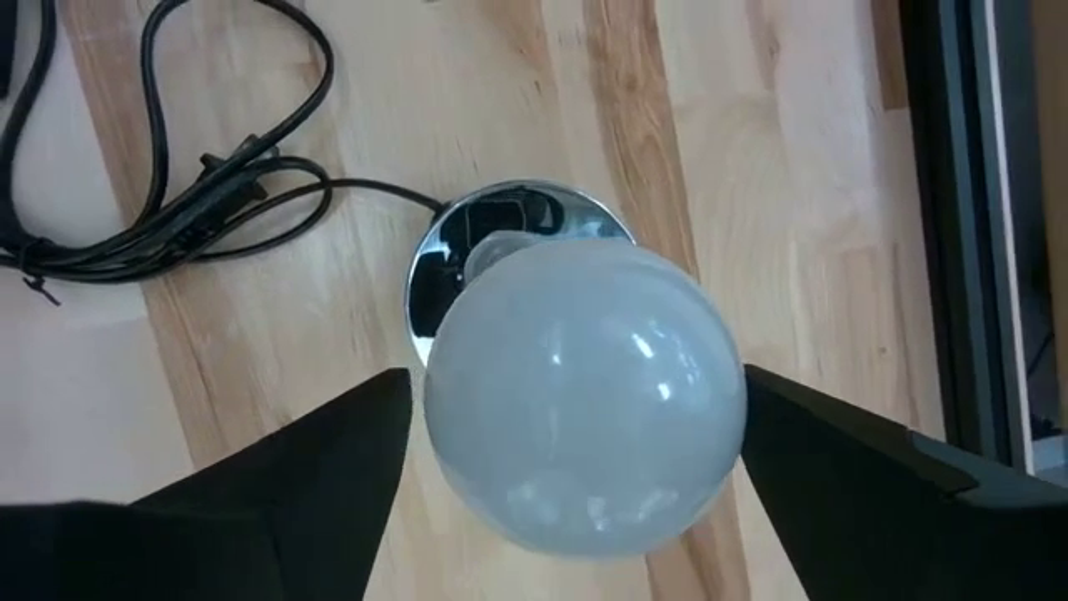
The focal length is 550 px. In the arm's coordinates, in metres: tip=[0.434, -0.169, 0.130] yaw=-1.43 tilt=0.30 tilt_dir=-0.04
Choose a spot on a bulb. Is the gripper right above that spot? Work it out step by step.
Bulb: pixel (584, 403)
Going straight down, the gripper lands at: (584, 390)
Error right in the picture: about -0.004 m
Error up in the picture: about 0.004 m
Picture right, in the arm's axes = (cos(yaw), sin(yaw)) = (cos(-1.43), sin(-1.43)) = (0.140, -0.990)
Picture up, in the arm's axes = (-sin(yaw), cos(yaw)) = (0.990, 0.140)
Move = error right * picture right + error up * picture up = -0.004 * (0.140, -0.990) + 0.004 * (0.990, 0.140) = (0.003, 0.005) m
Target = tip + move = (0.434, -0.169) + (0.003, 0.005) = (0.437, -0.164) m
Distance to move = sqrt(0.003^2 + 0.005^2) = 0.006 m
Lined up (within 0.02 m)? 0.006 < 0.02, so yes
